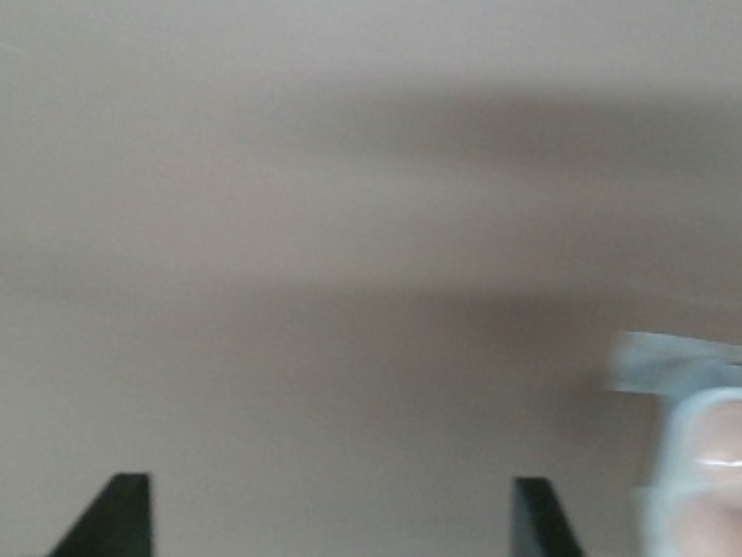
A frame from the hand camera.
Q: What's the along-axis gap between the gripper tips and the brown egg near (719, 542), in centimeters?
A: 15.9cm
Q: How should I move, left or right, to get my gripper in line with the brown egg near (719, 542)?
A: right
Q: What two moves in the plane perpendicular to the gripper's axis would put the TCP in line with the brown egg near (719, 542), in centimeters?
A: 15.7cm right / 9.4cm down
